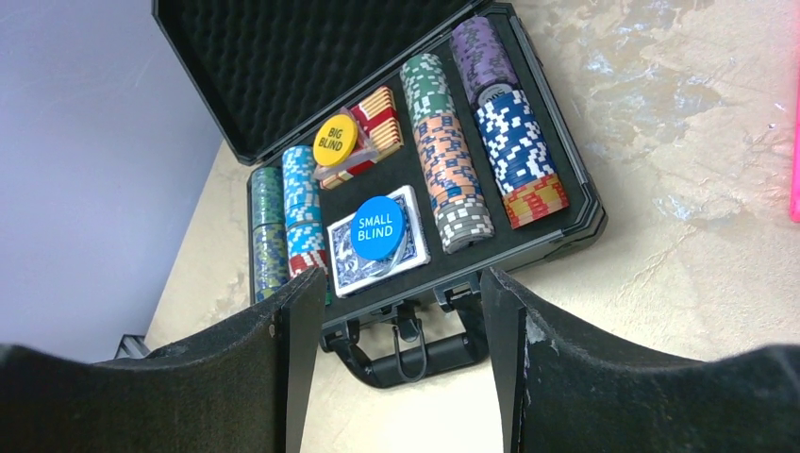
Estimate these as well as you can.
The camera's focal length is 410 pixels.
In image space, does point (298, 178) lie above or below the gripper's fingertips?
above

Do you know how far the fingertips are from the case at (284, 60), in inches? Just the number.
14.7

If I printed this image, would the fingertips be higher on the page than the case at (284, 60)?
no

